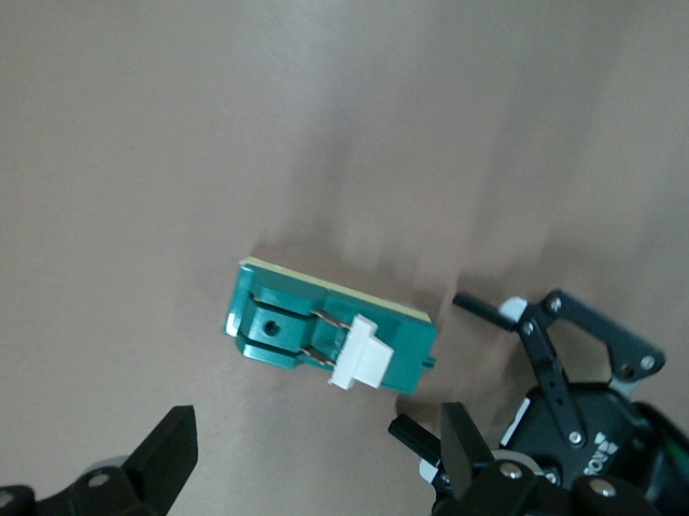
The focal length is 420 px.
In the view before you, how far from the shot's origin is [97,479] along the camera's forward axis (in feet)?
0.334

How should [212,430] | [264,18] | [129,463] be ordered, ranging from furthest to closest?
[212,430] → [264,18] → [129,463]

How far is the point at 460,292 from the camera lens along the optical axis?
0.246m

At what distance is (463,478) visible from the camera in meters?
0.119

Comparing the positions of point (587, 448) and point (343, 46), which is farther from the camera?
point (343, 46)

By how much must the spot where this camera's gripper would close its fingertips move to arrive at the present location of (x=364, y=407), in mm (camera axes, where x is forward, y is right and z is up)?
(111, 22, -38)

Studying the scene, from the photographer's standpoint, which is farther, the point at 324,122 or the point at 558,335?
the point at 558,335

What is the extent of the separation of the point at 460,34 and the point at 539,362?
0.187 metres

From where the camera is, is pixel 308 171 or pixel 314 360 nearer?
pixel 314 360

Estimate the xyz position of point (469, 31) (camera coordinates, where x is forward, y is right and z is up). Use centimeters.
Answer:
(23.5, 7.0, 13.0)

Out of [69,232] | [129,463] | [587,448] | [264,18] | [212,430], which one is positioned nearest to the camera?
[129,463]

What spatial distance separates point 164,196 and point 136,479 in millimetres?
180

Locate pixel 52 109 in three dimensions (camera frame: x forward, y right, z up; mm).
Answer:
(242, -173, 89)

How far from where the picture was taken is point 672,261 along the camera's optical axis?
26.0 centimetres

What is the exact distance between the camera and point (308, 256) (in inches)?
10.14

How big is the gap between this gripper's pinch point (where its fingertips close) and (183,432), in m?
0.051

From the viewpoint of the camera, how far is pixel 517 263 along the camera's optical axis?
0.260m

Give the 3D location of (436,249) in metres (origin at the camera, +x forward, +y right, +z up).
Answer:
(0.258, 0.055, 0.006)

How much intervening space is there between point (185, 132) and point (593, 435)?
0.890ft

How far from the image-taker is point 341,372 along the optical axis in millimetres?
213

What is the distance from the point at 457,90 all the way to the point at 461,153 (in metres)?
0.036

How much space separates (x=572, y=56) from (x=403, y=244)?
0.145 metres

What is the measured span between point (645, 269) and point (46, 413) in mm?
400

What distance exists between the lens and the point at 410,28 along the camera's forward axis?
23.5 centimetres

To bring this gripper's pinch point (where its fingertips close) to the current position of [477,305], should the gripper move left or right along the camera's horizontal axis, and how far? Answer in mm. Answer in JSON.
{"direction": "right", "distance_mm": 85}

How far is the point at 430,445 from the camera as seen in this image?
24.6 cm

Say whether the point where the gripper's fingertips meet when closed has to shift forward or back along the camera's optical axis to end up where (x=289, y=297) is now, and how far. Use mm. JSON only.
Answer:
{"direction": "forward", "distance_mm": 48}
